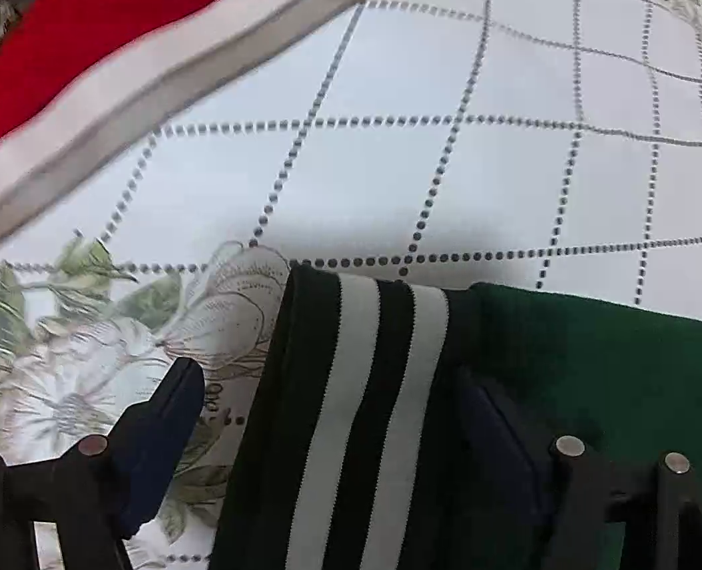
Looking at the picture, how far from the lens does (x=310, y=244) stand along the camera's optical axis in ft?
0.57

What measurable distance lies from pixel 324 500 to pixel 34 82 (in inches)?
10.16

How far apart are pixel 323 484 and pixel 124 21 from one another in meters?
0.25

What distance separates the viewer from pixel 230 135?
17.9 centimetres

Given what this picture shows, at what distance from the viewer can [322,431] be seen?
10.9cm

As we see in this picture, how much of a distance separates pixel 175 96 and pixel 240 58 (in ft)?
0.13

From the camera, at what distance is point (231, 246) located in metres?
0.17

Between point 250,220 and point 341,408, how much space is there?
0.10m

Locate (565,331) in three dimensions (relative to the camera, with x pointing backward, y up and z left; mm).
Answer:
(-115, -16, -67)

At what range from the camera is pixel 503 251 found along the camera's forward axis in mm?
180

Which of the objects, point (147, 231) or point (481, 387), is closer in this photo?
point (481, 387)

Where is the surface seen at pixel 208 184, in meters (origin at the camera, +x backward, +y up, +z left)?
(-0.176, 0.046, 0.066)

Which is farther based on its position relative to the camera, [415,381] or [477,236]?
[477,236]

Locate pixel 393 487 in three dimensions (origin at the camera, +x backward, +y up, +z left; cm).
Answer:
(-10.5, -5.8, -1.2)

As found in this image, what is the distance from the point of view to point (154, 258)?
0.17 meters

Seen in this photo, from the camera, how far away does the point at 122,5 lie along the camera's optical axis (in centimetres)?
17.3

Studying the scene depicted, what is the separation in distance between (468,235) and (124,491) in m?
0.17

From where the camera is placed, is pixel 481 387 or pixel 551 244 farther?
pixel 551 244

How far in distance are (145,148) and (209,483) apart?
6.25 inches

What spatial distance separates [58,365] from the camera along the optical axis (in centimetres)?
14.8

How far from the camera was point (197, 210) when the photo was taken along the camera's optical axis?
0.569ft
